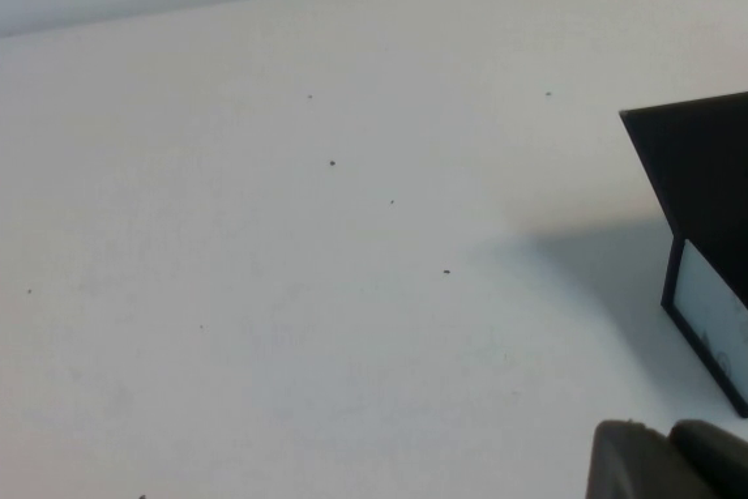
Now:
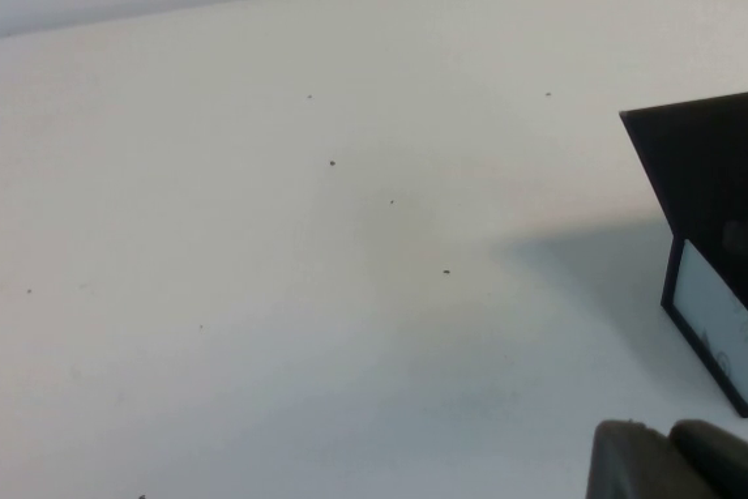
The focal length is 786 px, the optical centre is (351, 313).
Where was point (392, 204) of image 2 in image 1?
[392, 205]
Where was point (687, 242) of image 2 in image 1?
[687, 242]
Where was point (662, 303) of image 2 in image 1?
[662, 304]
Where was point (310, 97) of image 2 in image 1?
[310, 98]
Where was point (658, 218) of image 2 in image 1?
[658, 218]
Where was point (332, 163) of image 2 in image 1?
[331, 163]
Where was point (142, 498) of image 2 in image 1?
[142, 498]
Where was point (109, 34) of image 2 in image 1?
[109, 36]
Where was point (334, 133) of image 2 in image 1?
[335, 134]
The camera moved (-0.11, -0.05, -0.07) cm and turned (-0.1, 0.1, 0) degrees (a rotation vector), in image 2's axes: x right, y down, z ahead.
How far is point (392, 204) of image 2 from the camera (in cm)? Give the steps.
Same point in image 1: (392, 205)
Lens distortion: small
Without the rotation = (392, 205) rotated by (0.1, -0.1, 0) degrees = (391, 204)
Parallax in x = 391 - 392 = -1 px, too small to triangulate
Estimated depth ≈ 46.0 cm
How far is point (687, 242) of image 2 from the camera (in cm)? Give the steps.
Same point in image 1: (687, 242)
Lens distortion: small
Without the rotation = (687, 242) rotated by (0.1, -0.1, 0) degrees = (685, 241)
Parallax in x = 685 - 687 = -2 px, too small to triangulate
Estimated depth ≈ 30.4 cm
